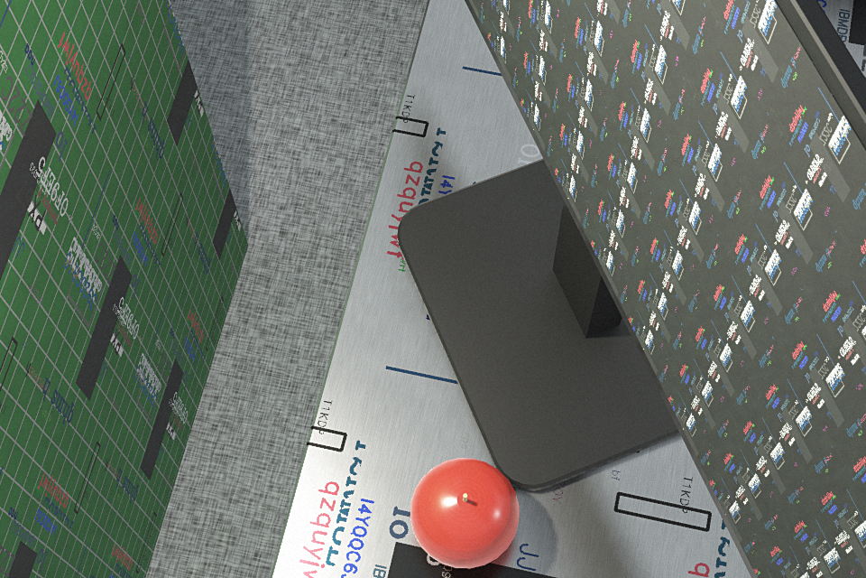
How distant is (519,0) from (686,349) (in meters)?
0.211

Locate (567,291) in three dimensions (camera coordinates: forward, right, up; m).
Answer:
(0.921, 0.091, -0.002)

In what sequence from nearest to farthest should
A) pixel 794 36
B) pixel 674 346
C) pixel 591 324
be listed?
pixel 794 36 → pixel 674 346 → pixel 591 324

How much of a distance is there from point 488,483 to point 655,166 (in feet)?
0.910

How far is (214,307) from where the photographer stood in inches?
67.77

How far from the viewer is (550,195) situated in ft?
3.160

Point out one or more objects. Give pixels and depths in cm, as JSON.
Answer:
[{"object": "monitor", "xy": [690, 253], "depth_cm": 62.3}]

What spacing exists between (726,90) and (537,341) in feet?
1.376

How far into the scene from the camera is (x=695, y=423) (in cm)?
71.3

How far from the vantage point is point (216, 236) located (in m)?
1.666

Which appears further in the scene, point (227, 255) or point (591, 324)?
point (227, 255)

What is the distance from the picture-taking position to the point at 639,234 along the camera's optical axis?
68.8 cm

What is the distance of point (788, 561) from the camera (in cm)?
64.7

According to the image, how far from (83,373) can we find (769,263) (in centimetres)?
89.1

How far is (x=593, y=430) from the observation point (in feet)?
2.935

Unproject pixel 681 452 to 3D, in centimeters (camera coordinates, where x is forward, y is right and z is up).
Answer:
(89.8, 16.3, -10.7)

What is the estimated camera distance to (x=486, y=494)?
827 millimetres

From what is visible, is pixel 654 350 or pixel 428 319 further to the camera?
pixel 428 319
